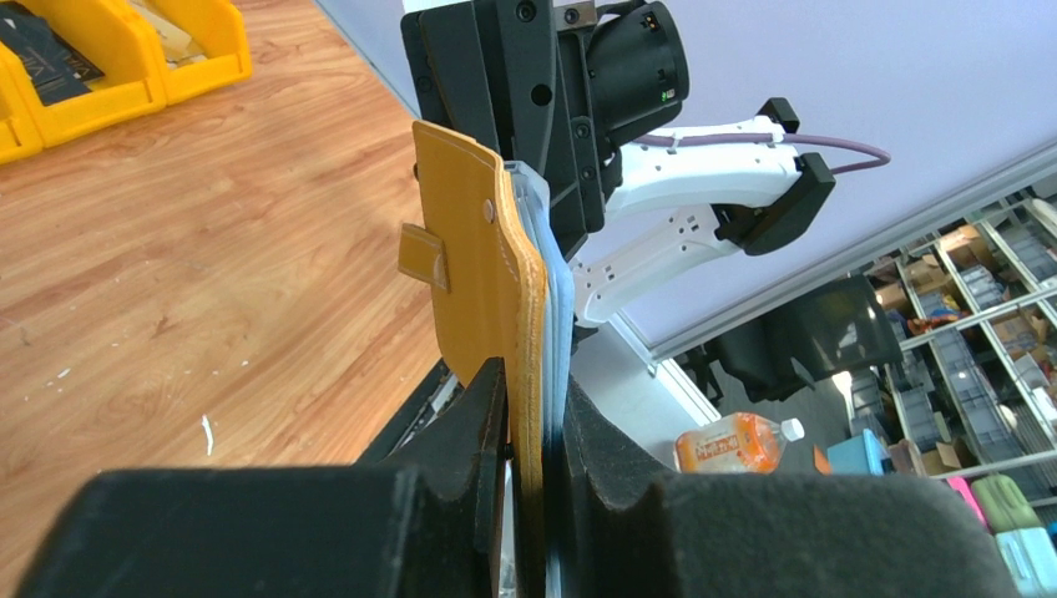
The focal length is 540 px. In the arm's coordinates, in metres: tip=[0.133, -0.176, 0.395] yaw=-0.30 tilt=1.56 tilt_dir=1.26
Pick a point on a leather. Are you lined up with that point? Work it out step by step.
Leather: pixel (483, 298)
Spot straight below the gripper: (173, 586)
Gap right in the image ≈ -0.014 m (measured in the arm's xy plane; from this camera angle, the point appears right of the landing spot)
Gap up in the image ≈ 0.024 m
Image right, in the arm's axes = (cos(yaw), sin(yaw)) = (cos(-0.30), sin(-0.30)) = (0.955, -0.296)
Image up, in the arm's axes = (-sin(yaw), cos(yaw)) = (0.296, 0.955)
Move = gap right × image right + gap up × image up = -0.014 × (0.955, -0.296) + 0.024 × (0.296, 0.955) = (-0.006, 0.027) m
Goal = tip + move = (0.133, -0.176) + (-0.006, 0.027) = (0.127, -0.149) m
Length of the move = √((-0.006)² + 0.027²) = 0.028 m
Lined up (within 0.02 m)? 0.028 ≥ 0.02, so no
